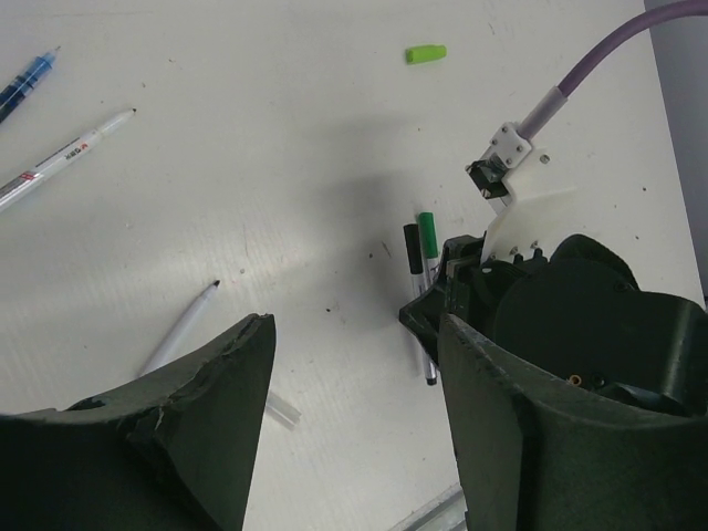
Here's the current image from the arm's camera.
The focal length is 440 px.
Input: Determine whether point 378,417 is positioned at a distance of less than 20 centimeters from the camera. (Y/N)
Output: N.
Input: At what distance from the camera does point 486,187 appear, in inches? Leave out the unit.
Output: 9.9
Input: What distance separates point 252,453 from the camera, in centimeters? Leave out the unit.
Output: 12.2
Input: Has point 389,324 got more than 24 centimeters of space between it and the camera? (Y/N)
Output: Y.
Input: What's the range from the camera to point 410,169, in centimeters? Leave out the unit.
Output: 39.3
